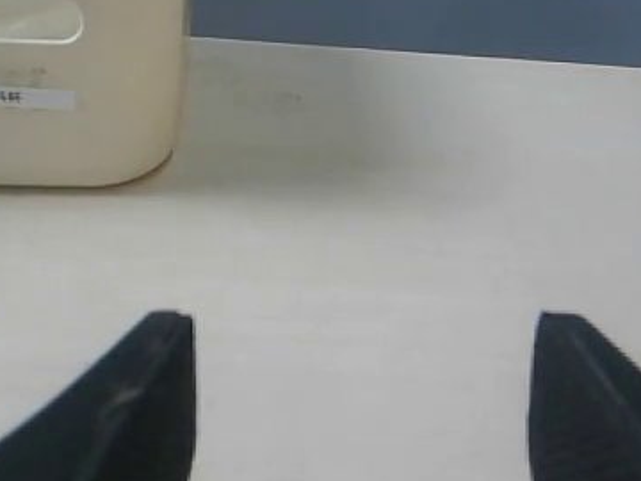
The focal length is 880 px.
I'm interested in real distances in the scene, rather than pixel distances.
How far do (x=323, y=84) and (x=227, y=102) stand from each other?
0.241ft

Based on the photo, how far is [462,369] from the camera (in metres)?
0.396

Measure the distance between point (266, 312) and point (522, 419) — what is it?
0.125m

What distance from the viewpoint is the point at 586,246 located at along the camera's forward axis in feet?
1.569

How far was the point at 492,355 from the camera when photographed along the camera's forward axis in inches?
15.93

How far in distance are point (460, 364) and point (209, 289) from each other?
0.124 metres

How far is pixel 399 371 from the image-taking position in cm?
39.3

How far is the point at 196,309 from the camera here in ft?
1.371

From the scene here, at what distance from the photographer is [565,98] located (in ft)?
2.055

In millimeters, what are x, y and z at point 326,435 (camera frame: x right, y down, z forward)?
(3, 77, 363)

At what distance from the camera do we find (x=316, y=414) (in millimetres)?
372

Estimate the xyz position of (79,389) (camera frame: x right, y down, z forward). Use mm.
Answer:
(-25, 15, 97)

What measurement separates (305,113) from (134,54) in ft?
0.526

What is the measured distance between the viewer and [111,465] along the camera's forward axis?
0.087 meters

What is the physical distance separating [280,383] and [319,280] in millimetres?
72

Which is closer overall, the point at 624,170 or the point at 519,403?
the point at 519,403

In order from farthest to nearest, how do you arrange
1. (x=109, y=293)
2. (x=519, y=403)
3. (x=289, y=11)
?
(x=289, y=11) > (x=109, y=293) > (x=519, y=403)

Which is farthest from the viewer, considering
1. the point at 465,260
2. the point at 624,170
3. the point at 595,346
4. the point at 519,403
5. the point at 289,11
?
the point at 289,11

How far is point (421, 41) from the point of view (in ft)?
3.205

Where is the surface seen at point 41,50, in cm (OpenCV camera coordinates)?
(-13.6, -9.3, 43.0)

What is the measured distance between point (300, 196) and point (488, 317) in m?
0.134

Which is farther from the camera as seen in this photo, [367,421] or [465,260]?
[465,260]

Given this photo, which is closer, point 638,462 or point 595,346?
point 638,462
